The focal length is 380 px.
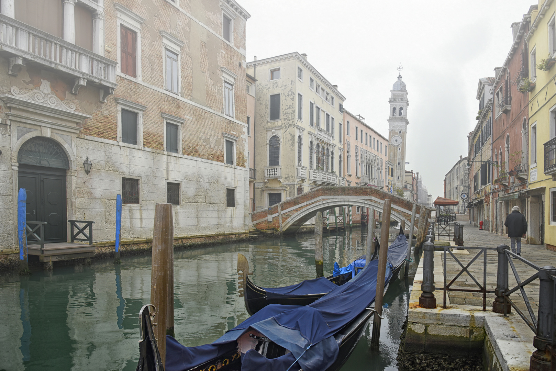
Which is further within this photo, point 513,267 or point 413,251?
point 413,251

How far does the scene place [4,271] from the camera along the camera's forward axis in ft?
23.6

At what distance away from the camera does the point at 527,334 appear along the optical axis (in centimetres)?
279

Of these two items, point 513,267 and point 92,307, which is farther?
point 92,307

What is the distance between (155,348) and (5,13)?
7.95 metres

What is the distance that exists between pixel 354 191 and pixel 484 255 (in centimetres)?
1238

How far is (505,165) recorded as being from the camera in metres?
13.0

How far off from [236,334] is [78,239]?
21.9 feet

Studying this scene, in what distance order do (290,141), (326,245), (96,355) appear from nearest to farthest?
(96,355), (326,245), (290,141)

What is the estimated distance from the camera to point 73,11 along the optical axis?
8703 millimetres

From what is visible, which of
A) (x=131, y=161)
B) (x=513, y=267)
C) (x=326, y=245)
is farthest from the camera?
(x=326, y=245)

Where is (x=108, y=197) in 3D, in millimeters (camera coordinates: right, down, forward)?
(-4120, 289, 9367)

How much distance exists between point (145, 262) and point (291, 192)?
11299mm

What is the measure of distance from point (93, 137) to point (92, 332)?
232 inches

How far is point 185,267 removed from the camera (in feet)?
28.8

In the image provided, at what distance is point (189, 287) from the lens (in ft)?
22.4

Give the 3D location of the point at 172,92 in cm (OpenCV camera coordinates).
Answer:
(-315, -278, 1148)

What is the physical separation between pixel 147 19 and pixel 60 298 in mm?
8021

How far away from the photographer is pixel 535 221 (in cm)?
964

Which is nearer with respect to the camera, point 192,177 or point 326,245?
point 192,177

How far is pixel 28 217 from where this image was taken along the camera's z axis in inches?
309

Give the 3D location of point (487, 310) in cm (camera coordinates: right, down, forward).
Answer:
(187, 111, 344)

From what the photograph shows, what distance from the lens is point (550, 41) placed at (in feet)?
26.9
